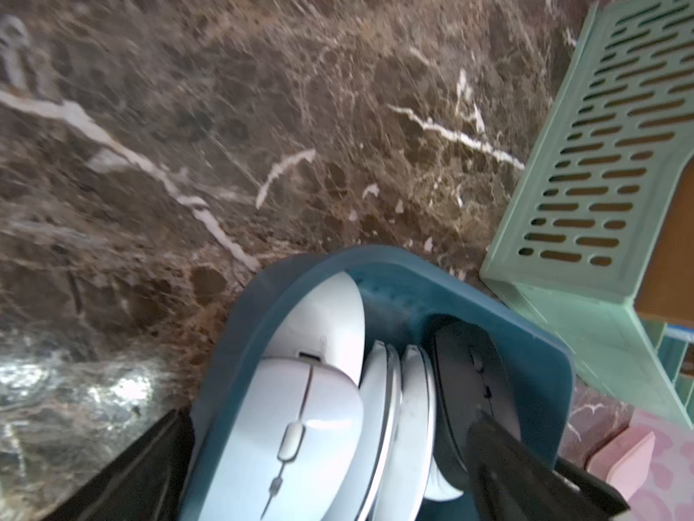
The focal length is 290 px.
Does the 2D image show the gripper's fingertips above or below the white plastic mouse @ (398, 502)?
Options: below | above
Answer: above
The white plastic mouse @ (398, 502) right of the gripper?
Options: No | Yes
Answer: Yes
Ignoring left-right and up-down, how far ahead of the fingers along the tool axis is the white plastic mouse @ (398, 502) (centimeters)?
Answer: 1.0 cm
